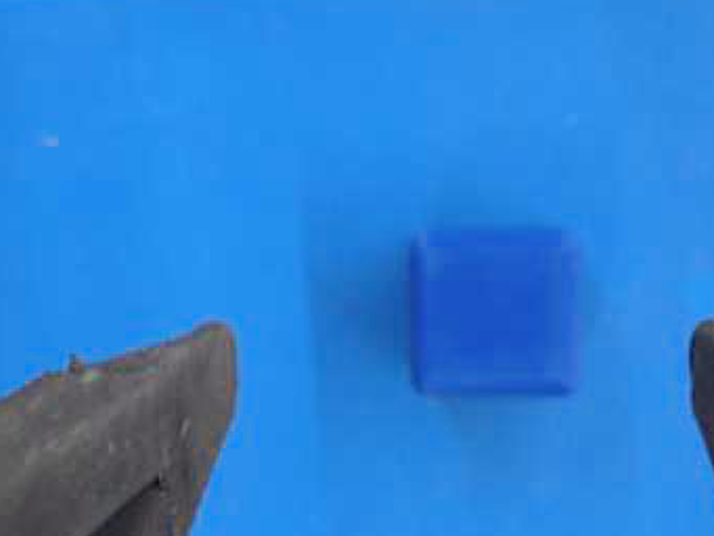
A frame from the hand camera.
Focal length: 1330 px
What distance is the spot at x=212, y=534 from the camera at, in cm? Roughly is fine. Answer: Around 36cm.
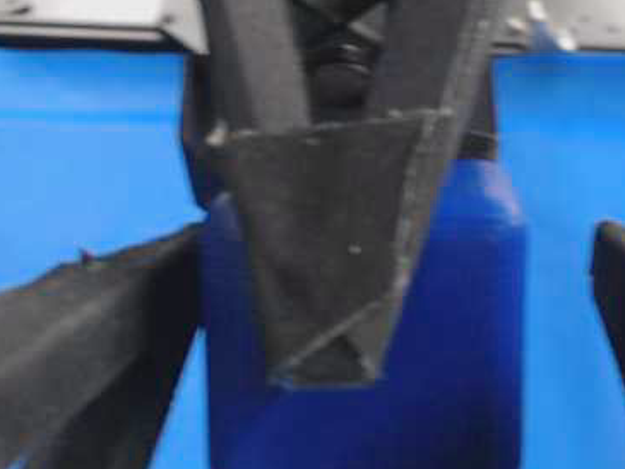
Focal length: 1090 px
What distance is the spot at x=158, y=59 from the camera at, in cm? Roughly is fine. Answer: Around 66cm.
